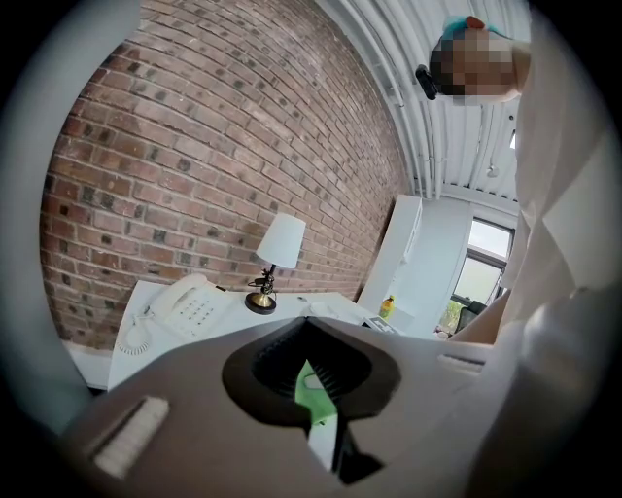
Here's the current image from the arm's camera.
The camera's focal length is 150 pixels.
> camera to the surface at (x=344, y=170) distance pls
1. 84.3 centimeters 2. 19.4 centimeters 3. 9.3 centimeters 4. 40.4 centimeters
1. 84.3 centimeters
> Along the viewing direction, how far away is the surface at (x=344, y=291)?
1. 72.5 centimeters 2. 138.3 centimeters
2. 138.3 centimeters
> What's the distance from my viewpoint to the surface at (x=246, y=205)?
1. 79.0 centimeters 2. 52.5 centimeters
2. 52.5 centimeters
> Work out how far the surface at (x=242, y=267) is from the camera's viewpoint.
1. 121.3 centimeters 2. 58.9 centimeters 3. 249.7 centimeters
2. 58.9 centimeters
